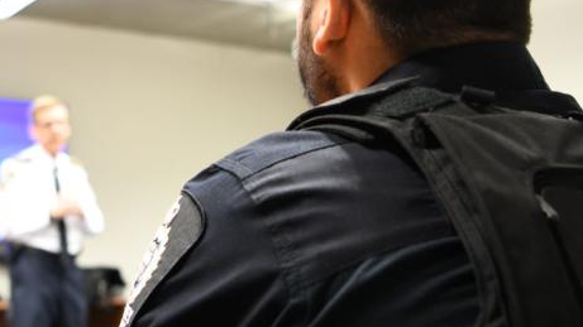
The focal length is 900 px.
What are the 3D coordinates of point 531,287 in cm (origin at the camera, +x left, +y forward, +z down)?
(-18, 73, 10)

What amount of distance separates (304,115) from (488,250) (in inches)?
9.9

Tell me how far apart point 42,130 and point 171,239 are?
13.3 feet

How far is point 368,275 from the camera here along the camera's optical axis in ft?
2.55

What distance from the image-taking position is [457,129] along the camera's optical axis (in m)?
0.81

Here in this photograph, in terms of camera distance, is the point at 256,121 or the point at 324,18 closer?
the point at 324,18

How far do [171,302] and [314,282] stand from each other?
0.13 m

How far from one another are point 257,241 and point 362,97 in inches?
7.4

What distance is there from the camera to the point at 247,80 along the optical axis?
7.69 m

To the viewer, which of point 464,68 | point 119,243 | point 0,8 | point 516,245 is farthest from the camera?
point 119,243

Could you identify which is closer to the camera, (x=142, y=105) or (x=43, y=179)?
(x=43, y=179)

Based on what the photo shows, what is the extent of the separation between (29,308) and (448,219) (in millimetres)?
4087

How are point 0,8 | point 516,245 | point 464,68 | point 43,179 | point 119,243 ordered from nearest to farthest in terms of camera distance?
1. point 516,245
2. point 464,68
3. point 43,179
4. point 0,8
5. point 119,243

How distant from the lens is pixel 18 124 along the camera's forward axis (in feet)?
19.9

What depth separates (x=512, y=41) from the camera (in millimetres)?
1025

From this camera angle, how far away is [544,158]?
2.77 feet

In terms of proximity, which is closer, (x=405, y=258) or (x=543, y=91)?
(x=405, y=258)

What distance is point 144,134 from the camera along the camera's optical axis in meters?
6.95

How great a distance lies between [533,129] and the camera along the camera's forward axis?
2.88 feet

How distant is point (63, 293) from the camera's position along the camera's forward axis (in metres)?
4.66

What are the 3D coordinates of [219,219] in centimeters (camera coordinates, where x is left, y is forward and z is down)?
(7, 82, 5)

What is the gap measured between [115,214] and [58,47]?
132cm

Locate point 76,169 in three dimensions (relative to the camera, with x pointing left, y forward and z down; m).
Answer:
(1.18, 4.86, 0.03)
